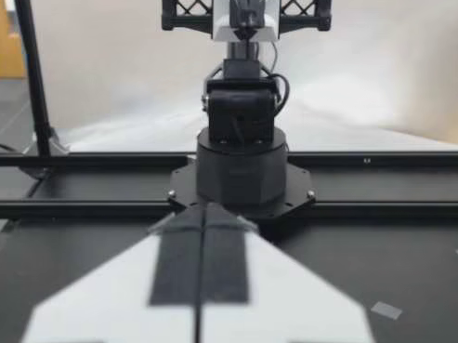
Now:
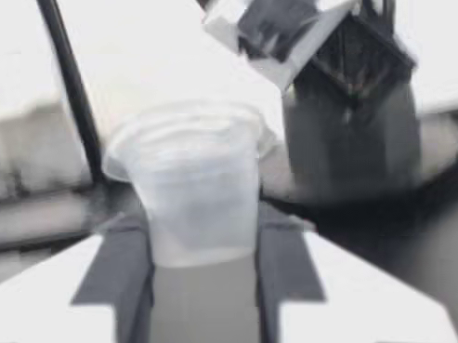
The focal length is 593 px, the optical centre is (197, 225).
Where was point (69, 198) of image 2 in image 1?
[18, 168]
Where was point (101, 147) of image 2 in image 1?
[51, 132]
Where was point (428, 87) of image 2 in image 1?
[306, 125]
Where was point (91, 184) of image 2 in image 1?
[36, 157]
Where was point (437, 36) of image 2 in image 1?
[318, 90]
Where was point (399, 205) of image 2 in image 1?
[264, 226]
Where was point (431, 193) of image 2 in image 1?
[286, 221]
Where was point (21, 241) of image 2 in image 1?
out of view
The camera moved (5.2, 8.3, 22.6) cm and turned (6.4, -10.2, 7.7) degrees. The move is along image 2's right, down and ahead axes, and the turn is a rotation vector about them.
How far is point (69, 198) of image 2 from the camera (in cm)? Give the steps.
In image 1: (18, 168)
Lens distortion: small
Without the rotation = (18, 168) rotated by (-6.4, 10.2, -7.7) degrees = (127, 252)
Disparity in x = 127 - 69 = 58 px
Pixels from centre = 127 - 197 = -70 px
Depth = (focal length * move right - pixels from centre * move ahead) / disparity = (593 * 5.2 - (-70) * 22.6) / 58 = (3083.6 - (-1582)) / 58 = 4665.6 / 58 = 80.4 cm
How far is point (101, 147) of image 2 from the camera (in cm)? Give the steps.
In image 1: (51, 132)
Lens distortion: small
Without the rotation = (51, 132) rotated by (-6.4, 10.2, -7.7) degrees = (154, 213)
Disparity in y = 213 - 147 = 66 px
Pixels from centre = 213 - 225 = -12 px
Depth = (focal length * move down - pixels from centre * move ahead) / disparity = (593 * 8.3 - (-12) * 22.6) / 66 = (4921.9 - (-271.2)) / 66 = 5193.1 / 66 = 78.7 cm
